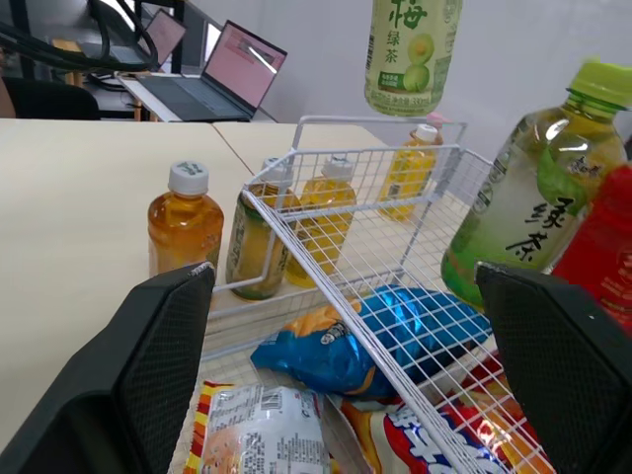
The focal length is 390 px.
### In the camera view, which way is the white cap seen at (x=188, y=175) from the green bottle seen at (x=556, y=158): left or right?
left

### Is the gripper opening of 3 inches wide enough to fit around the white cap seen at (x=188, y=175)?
yes

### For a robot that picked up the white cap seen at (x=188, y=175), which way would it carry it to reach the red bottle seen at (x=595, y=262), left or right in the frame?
right

